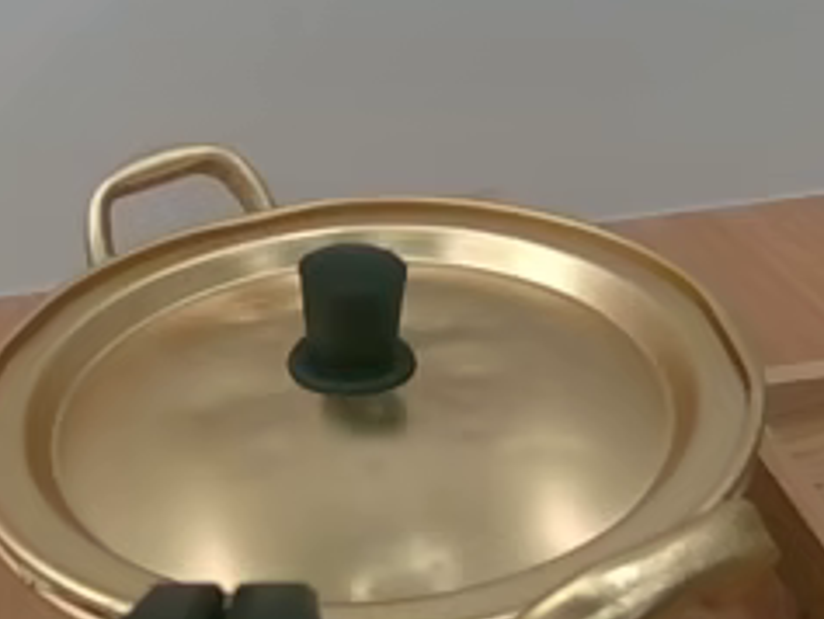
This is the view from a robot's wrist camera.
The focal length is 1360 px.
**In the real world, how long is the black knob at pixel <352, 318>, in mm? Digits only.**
33

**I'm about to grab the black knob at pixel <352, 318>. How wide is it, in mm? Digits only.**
20

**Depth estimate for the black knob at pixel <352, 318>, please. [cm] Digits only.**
27.9

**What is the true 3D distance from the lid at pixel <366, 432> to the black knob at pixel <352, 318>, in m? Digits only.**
0.024

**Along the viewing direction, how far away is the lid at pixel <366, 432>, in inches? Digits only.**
10.8

